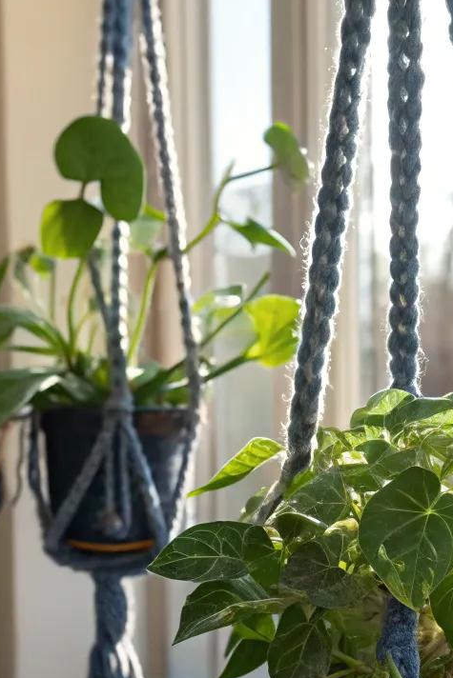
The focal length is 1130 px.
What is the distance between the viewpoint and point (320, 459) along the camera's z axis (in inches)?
19.6

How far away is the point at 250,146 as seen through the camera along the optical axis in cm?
132

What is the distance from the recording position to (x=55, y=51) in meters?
1.44

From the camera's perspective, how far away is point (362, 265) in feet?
3.43

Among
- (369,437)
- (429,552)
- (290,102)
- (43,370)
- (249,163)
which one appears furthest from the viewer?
(249,163)

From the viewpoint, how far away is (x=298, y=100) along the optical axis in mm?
1077

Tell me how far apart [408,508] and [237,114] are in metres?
1.00

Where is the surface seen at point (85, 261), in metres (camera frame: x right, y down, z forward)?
(-0.12, -0.06, 0.94)

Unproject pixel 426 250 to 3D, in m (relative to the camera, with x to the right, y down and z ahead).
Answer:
(0.16, -0.07, 0.92)

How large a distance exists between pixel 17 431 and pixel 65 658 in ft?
0.99

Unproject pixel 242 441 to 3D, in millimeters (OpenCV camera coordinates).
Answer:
(19, 121, 1333)

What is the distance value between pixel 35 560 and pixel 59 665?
14 cm

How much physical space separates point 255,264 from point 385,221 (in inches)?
11.8

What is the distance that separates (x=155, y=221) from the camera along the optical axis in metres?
0.99

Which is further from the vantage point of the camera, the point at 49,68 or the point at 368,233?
the point at 49,68

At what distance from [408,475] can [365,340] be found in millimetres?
630

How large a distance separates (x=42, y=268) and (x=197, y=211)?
0.44 meters

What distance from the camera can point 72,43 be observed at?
4.76 ft

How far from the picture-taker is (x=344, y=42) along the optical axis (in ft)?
1.69

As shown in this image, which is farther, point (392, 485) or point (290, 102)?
point (290, 102)

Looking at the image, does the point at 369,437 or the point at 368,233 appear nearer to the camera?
the point at 369,437

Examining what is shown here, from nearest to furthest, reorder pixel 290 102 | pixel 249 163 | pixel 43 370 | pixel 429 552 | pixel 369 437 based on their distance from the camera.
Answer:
pixel 429 552 → pixel 369 437 → pixel 43 370 → pixel 290 102 → pixel 249 163

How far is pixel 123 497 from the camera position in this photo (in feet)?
2.89
